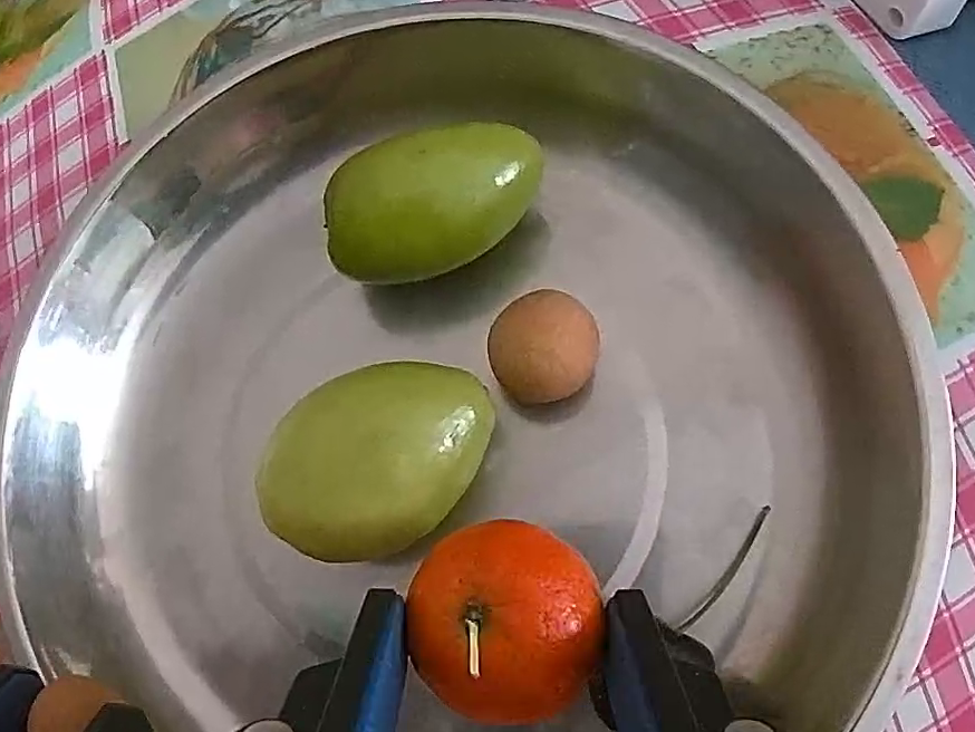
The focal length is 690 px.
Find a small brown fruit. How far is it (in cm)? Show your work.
Location: (541, 345)
Opposite edges: (543, 289), (543, 408)
Size in pixels = 408 - 289 = 119 px
Real size ≈ 2.6 cm
Depth = focal length × real size / size in pixels = 690 × 2.6 / 119 = 15.1 cm
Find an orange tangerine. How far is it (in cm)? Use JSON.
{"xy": [503, 637], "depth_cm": 10.6}
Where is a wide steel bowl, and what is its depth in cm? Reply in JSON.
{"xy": [890, 292], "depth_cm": 12.7}
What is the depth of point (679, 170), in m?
0.16
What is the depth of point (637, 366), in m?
0.16
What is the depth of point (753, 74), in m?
0.18
